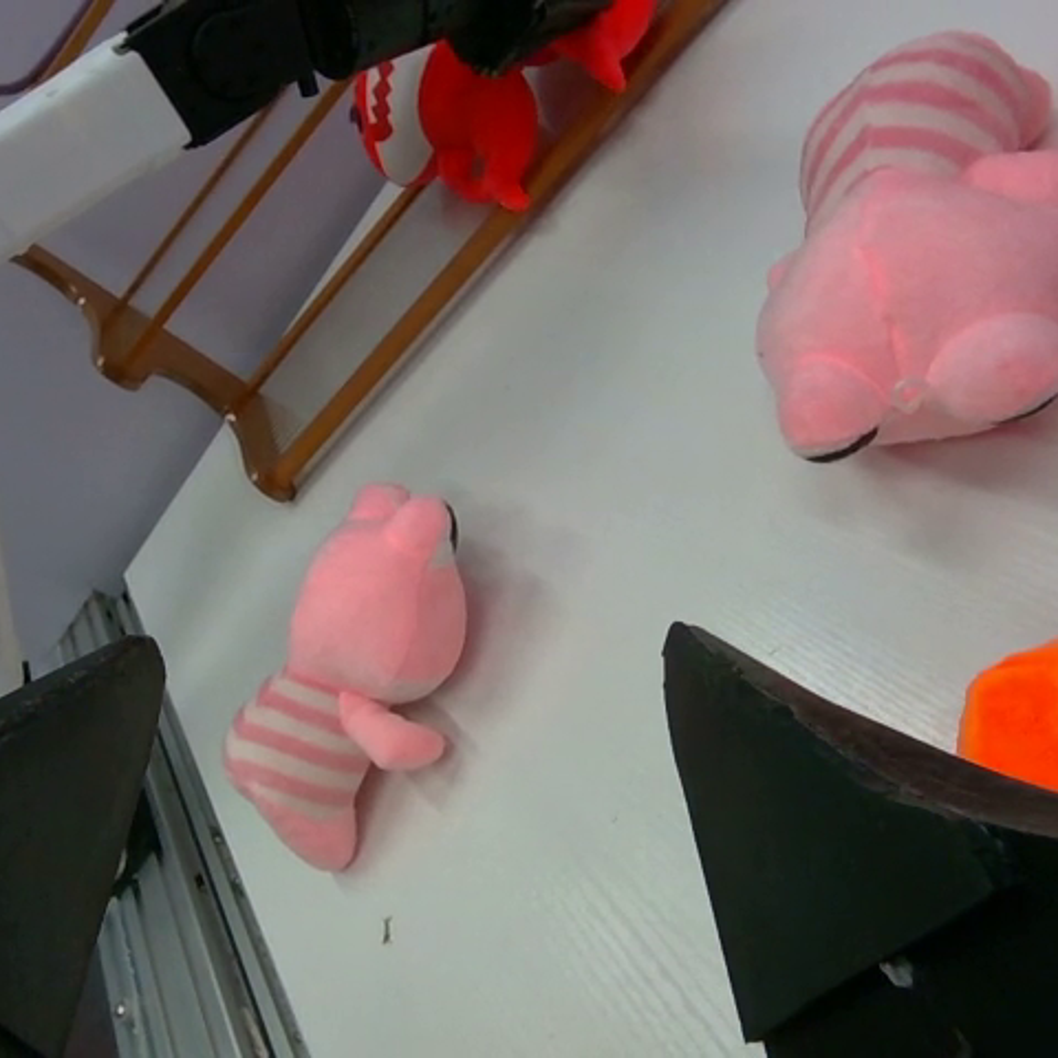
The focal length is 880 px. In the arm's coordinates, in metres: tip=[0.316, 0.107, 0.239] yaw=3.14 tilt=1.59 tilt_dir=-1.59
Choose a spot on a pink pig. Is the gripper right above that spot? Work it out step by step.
Pink pig: pixel (380, 611)
Going straight down, the gripper lands at: (884, 937)
Offset right in the image ≈ -0.160 m
Offset up in the image ≈ 0.168 m
Image right, in the arm's axes = (cos(yaw), sin(yaw)) = (cos(3.14), sin(3.14)) = (-1.000, 0.002)
Image up, in the arm's axes = (-sin(yaw), cos(yaw)) = (-0.002, -1.000)
Move = offset right × image right + offset up × image up = -0.160 × (-1.000, 0.002) + 0.168 × (-0.002, -1.000) = (0.160, -0.168) m
Target = tip + move = (0.316, 0.107) + (0.160, -0.168) = (0.476, -0.061) m
Length of the move = √(0.160² + (-0.168)²) = 0.232 m
Lined up (within 0.02 m)? 0.232 ≥ 0.02, so no
